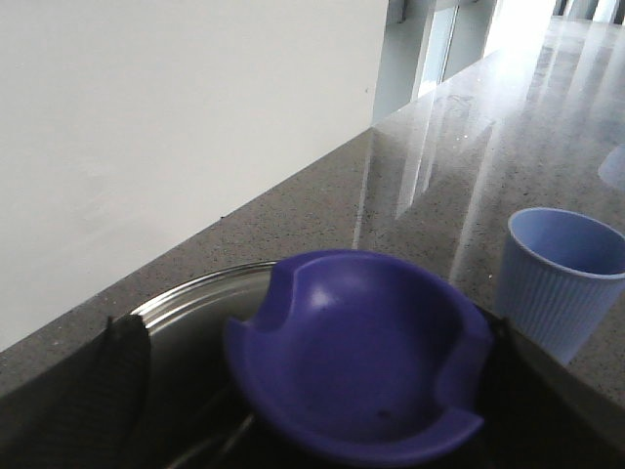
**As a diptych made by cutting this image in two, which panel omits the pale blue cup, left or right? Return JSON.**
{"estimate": "left"}

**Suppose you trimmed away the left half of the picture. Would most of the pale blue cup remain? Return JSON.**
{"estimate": "yes"}

